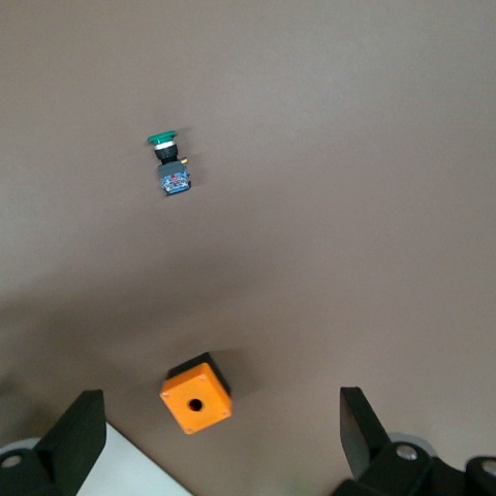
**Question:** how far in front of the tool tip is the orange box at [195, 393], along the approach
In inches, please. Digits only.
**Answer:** 14.8

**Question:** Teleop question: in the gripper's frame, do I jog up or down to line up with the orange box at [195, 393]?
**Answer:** down

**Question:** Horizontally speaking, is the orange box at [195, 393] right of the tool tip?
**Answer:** No.

